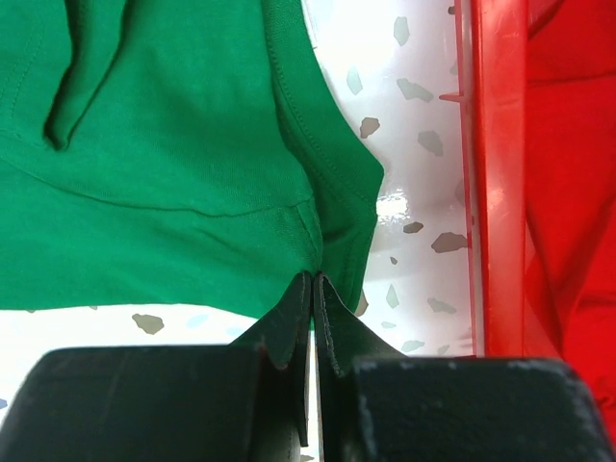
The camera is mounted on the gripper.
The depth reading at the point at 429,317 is 0.22 m.
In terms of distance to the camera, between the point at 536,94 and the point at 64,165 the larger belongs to the point at 64,165.
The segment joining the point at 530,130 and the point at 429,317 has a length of 0.11 m.
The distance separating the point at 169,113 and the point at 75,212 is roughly 0.08 m.
